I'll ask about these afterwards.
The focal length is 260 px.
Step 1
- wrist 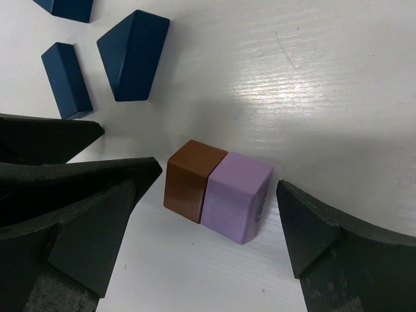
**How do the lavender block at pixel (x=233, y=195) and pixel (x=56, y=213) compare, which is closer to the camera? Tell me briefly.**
It looks like pixel (x=56, y=213) is nearer.

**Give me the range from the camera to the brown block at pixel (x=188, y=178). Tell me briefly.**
Looks like 15.2 cm.

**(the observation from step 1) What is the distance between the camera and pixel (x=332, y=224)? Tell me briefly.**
I'd say 8.4 cm.

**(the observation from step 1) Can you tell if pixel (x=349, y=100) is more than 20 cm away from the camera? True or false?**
false

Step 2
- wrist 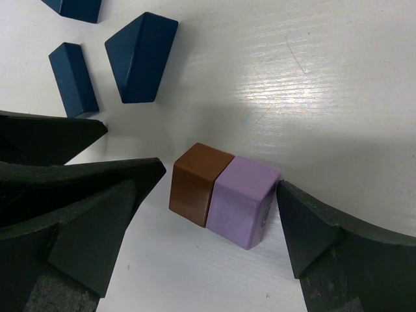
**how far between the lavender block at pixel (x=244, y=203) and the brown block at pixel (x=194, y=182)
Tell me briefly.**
Close to 3.3 cm.

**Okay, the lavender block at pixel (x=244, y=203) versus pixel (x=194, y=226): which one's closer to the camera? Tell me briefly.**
That's the lavender block at pixel (x=244, y=203).

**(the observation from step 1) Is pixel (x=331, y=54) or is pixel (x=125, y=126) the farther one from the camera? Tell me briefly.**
Pixel (x=125, y=126), I'd say.

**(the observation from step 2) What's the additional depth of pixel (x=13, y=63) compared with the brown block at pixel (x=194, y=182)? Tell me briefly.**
It's 13.7 cm farther away.

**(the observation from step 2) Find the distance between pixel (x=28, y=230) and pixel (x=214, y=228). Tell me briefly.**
Roughly 9.7 cm.

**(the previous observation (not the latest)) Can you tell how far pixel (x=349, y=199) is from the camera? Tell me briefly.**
I'd estimate 13.1 cm.

